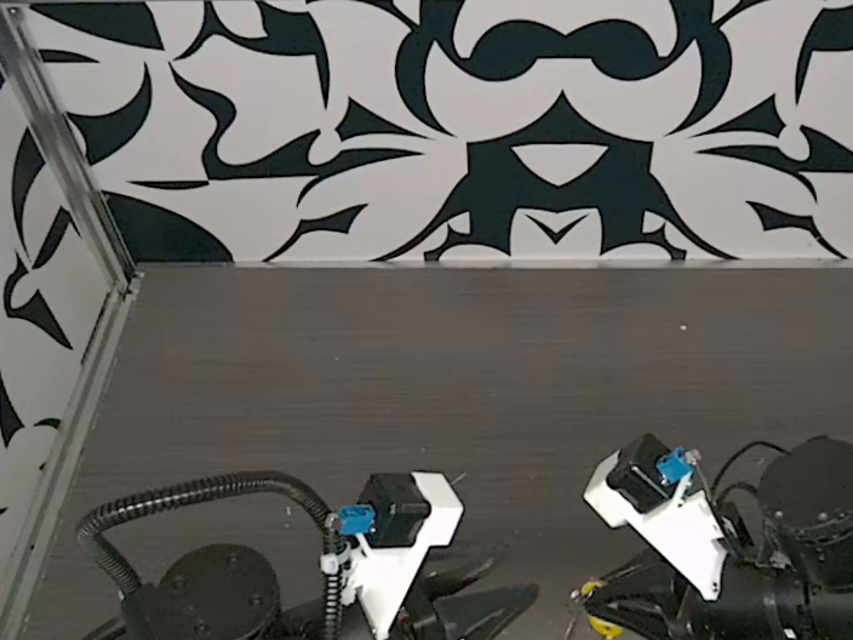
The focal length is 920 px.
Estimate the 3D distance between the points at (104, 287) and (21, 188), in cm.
24.4
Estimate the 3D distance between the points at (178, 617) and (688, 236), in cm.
95.8
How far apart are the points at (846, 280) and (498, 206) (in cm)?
48.9
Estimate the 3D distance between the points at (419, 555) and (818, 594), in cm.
21.0
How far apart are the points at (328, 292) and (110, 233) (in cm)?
29.6
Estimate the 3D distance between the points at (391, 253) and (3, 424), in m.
0.513
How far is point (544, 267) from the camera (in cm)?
124.6
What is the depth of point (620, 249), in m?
1.260
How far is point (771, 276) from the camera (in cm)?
123.5
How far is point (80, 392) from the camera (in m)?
1.167
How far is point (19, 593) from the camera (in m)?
0.986
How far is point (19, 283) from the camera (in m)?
1.039
